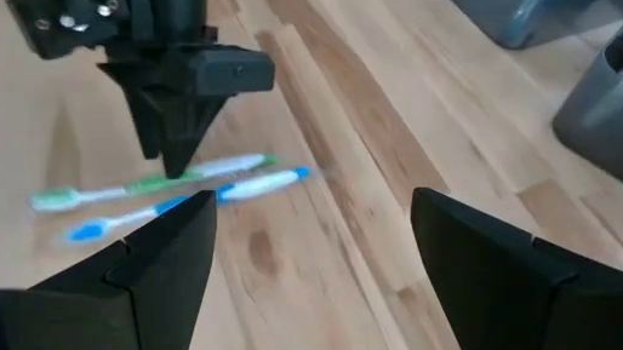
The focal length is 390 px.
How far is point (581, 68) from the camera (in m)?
0.38
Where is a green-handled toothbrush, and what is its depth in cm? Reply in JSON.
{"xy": [59, 200], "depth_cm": 31.1}
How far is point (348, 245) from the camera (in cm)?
28.7
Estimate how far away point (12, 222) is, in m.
0.30
